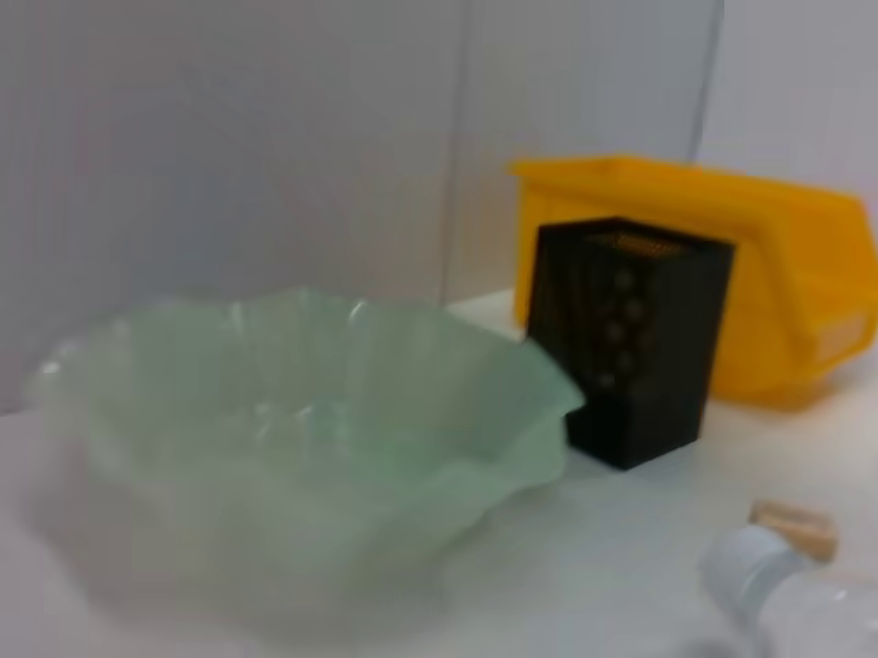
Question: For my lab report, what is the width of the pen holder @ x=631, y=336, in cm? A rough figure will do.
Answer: approx. 10 centimeters

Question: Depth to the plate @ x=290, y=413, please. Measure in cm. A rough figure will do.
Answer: approx. 42 centimeters

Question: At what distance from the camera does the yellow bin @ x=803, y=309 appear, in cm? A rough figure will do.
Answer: approx. 46 centimeters

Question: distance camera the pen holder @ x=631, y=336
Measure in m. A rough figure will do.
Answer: approx. 0.39 meters

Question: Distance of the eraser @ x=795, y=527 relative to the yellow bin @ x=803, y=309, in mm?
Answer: approx. 157 millimeters

